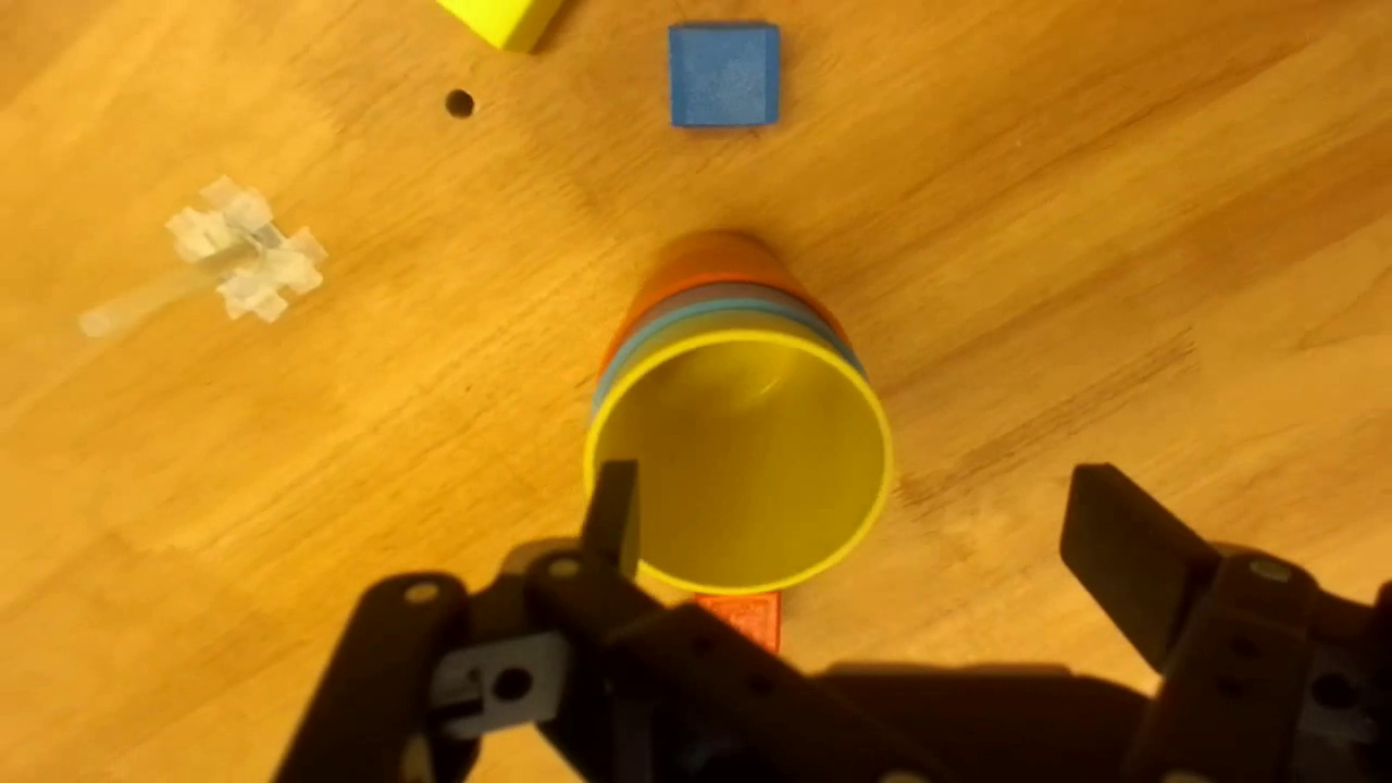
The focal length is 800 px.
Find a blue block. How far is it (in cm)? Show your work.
Position in the image: (722, 56)
Edge pixels: (670, 75), (779, 75)
Span in the image = 779 - 670 = 109 px
Real span ≈ 3.4 cm
Depth = focal length · real span / span in the image = 800 · 3.4 / 109 = 25.0 cm
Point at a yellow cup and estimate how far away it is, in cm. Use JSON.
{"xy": [790, 404], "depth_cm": 26.6}
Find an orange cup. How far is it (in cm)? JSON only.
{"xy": [718, 257], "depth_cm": 26.2}
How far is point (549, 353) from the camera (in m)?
0.320
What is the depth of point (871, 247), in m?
0.304
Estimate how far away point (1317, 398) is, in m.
0.338
